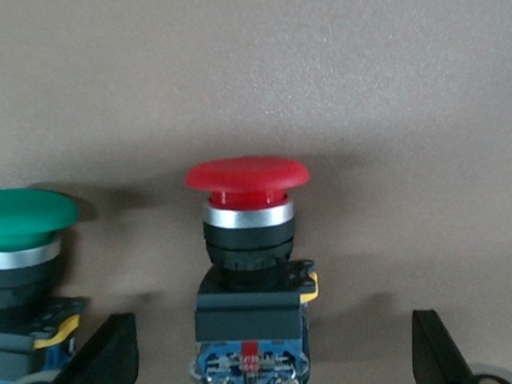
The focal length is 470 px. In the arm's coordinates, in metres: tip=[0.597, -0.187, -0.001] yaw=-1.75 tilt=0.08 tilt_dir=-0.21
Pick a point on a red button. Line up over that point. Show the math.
Red button: pixel (247, 282)
Where the gripper would land: (274, 320)
Offset right in the picture ≈ -0.009 m
Offset up in the picture ≈ 0.016 m
Picture right, in the arm's axes = (cos(yaw), sin(yaw)) = (cos(-1.75), sin(-1.75)) = (-0.178, -0.984)
Picture up, in the arm's axes = (-sin(yaw), cos(yaw)) = (0.984, -0.178)
Move = offset right × picture right + offset up × picture up = -0.009 × (-0.178, -0.984) + 0.016 × (0.984, -0.178) = (0.017, 0.006) m
Target = tip + move = (0.597, -0.187) + (0.017, 0.006) = (0.614, -0.181) m
Distance to move = √(0.017² + 0.006²) = 0.018 m
Already lined up (within 0.02 m)? 0.018 < 0.02, so yes
